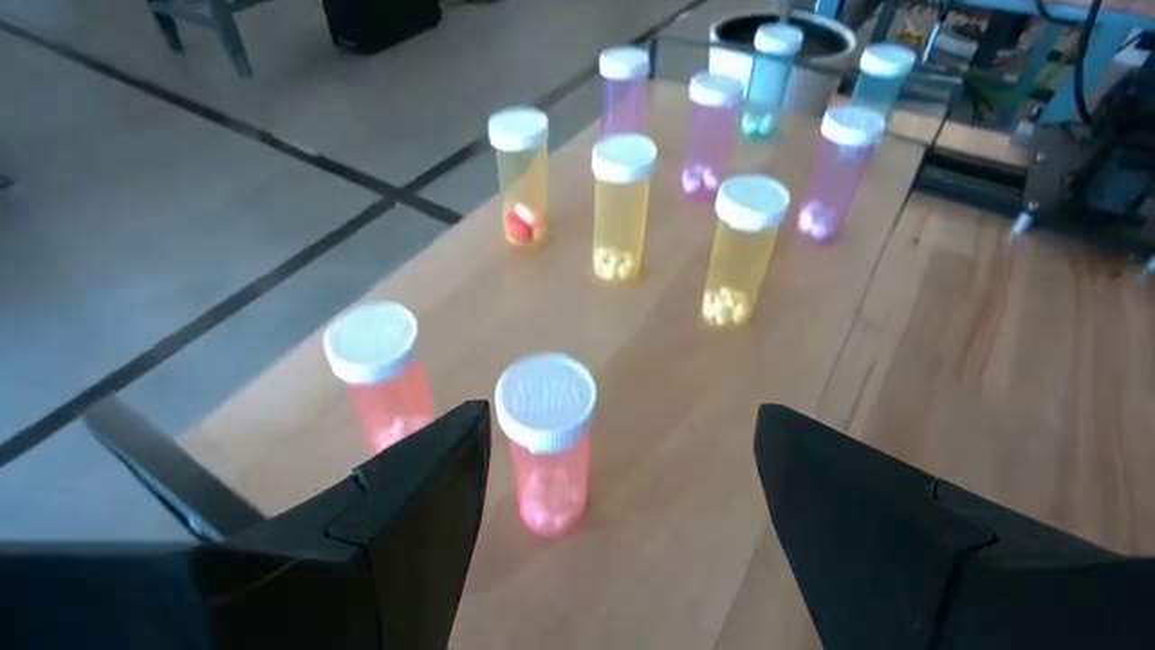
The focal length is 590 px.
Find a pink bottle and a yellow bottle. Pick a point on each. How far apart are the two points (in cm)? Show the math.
Pink bottle: pixel (547, 389), depth ≈ 15.3 cm
Yellow bottle: pixel (751, 204), depth ≈ 21.7 cm
Gap across the image ≈ 9.5 cm
Depth gap = 21.7 − 15.3 = 6.4 cm
Total distance = √(gap across the image² + depth gap²) = √(9.5² + 6.4²) = 11.5 cm
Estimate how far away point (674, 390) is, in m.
0.233
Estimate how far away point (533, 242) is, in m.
0.297
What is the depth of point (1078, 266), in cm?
51.6
